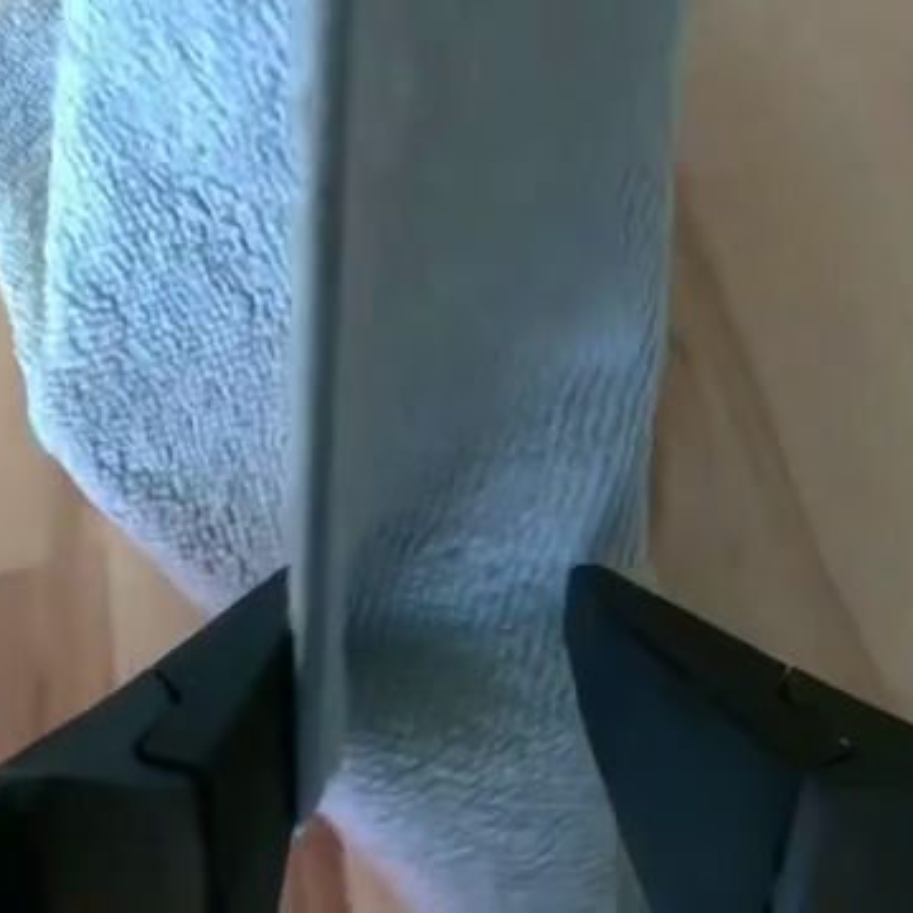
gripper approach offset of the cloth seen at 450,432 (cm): 1.8
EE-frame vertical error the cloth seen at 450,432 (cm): 1.9 up
